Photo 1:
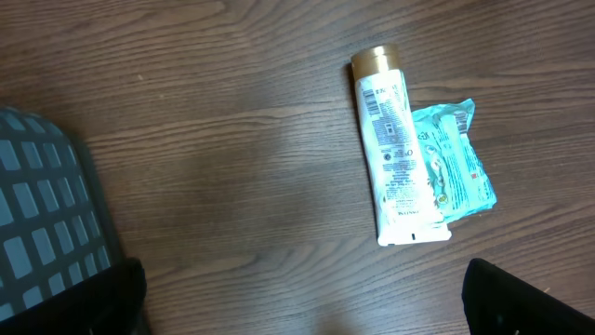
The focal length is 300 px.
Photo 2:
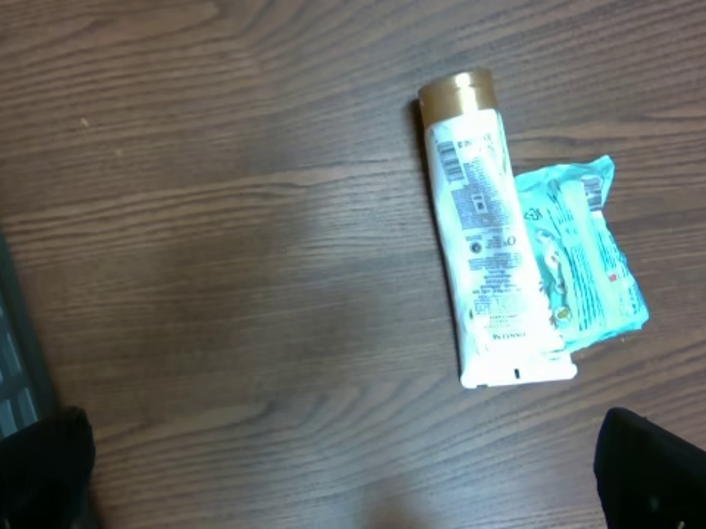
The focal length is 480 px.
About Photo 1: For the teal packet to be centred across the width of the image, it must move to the left.
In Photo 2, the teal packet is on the right.
